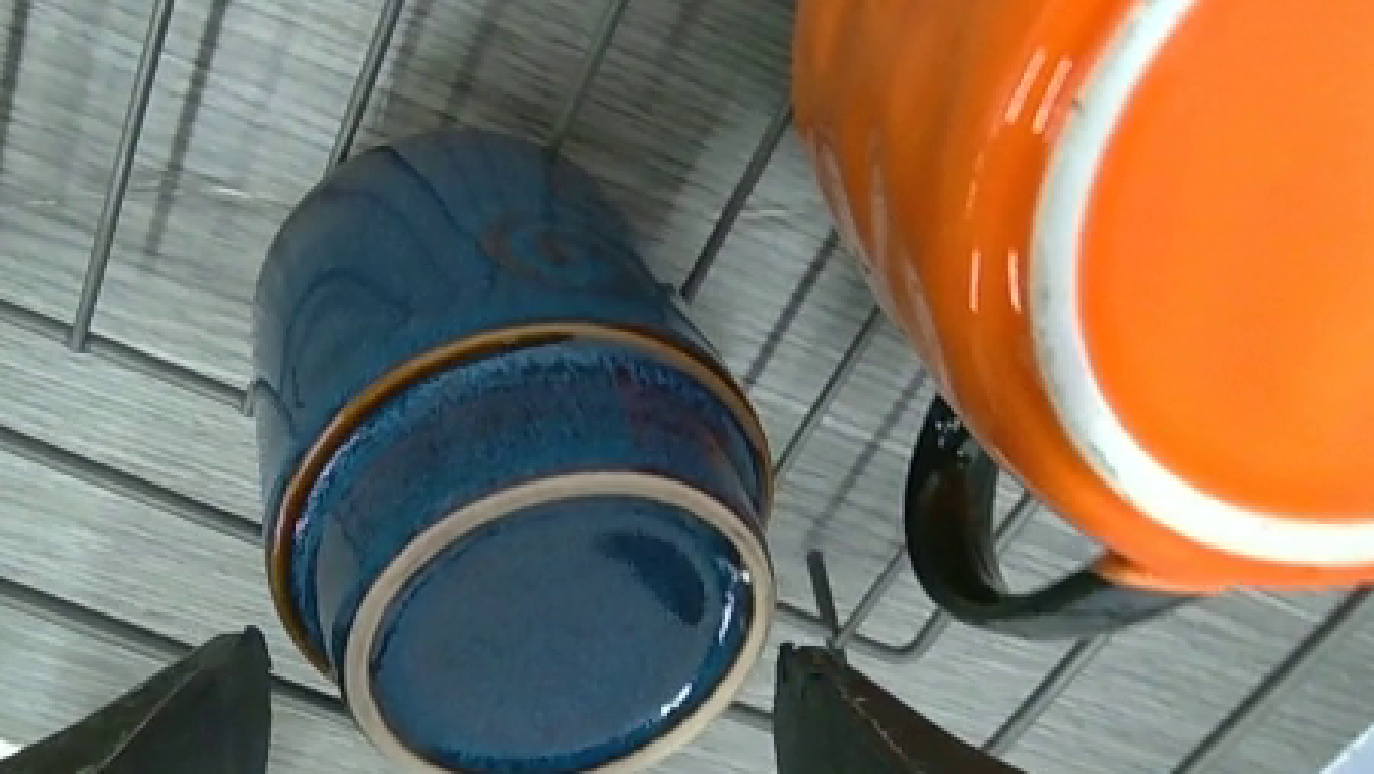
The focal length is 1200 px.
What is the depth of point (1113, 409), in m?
0.11
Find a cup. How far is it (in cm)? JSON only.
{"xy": [519, 470], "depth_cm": 12.2}
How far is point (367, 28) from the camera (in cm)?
19.7
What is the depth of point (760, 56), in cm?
19.8
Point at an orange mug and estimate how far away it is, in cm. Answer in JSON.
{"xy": [1156, 65], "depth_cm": 9.4}
